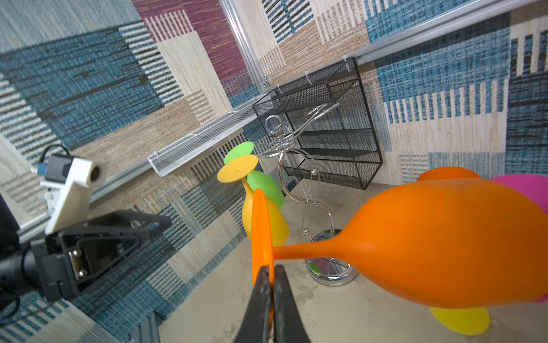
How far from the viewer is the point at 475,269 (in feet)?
0.338

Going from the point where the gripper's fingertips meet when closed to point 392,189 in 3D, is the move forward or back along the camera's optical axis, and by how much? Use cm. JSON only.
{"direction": "forward", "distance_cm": 4.5}

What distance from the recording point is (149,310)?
2.047 ft

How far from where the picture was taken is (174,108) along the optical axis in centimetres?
62.0

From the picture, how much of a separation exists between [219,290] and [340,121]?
62.9cm

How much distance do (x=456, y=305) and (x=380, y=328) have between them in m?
0.322

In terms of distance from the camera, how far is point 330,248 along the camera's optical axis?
5.17 inches

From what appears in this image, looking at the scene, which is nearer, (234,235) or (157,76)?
(157,76)

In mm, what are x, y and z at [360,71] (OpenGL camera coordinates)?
(239, 244, -514)

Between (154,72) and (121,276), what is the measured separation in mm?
575

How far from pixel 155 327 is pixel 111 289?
167 mm

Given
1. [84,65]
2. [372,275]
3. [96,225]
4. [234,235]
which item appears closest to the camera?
[372,275]

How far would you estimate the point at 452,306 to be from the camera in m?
0.110

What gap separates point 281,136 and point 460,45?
37.7cm

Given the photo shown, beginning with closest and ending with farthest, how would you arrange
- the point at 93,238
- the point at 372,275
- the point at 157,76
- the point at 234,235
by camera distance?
the point at 372,275 < the point at 93,238 < the point at 157,76 < the point at 234,235

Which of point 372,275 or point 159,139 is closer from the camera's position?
point 372,275

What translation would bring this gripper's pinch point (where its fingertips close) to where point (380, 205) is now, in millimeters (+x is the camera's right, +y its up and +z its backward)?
(74, 28, -35)

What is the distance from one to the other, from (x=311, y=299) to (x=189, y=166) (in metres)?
0.522

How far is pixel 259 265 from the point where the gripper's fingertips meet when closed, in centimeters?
1.4

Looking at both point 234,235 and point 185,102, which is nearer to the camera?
point 185,102

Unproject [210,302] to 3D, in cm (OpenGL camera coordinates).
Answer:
(-17.5, -35.9, -55.7)

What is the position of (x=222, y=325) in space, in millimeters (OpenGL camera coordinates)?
(-121, -366, -484)

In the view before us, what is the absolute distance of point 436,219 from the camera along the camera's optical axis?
114 millimetres

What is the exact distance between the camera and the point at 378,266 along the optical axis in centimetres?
12.0

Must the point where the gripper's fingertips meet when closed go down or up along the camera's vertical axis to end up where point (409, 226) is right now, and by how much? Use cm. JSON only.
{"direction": "up", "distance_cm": 1.9}

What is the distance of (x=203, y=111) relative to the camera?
0.675m

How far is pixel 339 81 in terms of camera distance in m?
0.524
